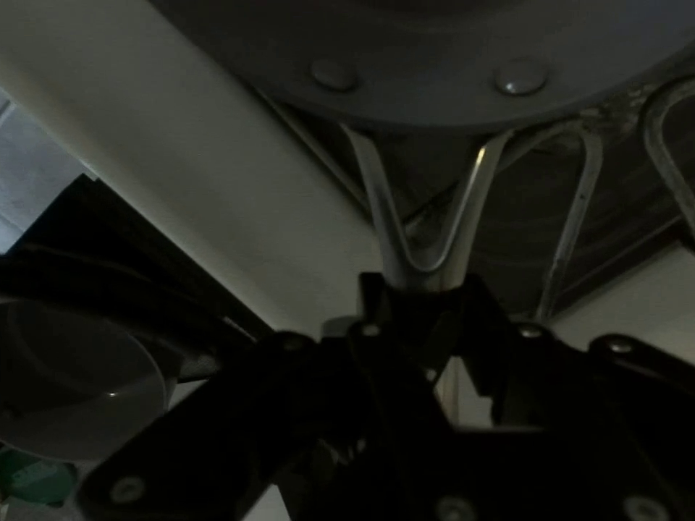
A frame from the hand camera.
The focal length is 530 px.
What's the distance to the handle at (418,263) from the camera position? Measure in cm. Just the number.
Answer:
15.7
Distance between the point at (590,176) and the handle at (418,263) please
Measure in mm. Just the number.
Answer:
100
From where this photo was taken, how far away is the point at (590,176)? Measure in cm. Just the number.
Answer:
21.4
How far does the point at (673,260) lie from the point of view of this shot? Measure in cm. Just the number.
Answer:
27.6
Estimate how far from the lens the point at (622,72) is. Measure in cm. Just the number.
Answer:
14.5
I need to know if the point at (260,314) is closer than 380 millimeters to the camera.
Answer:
Yes
